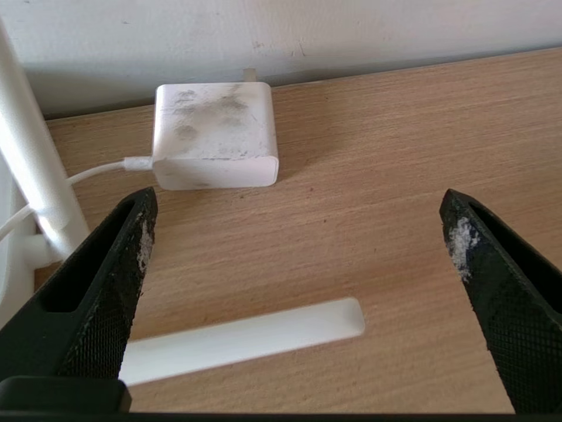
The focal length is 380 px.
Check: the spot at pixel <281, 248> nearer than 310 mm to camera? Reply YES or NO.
YES
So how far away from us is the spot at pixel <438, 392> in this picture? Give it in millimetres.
179 mm
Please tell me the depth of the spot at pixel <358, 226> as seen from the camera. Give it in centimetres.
22.0 cm
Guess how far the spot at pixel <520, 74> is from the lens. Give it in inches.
11.3 in
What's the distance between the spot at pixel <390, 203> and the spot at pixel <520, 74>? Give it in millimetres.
161 mm
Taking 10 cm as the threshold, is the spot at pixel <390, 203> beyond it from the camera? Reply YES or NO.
YES
